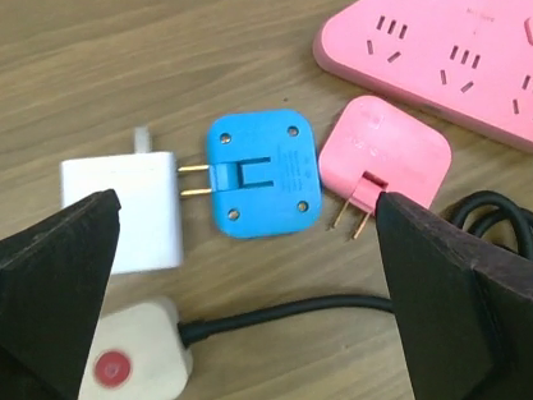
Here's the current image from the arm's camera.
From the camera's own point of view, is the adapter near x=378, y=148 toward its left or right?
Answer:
right
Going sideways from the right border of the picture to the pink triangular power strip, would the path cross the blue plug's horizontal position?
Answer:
no
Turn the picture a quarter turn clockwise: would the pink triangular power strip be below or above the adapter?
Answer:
below
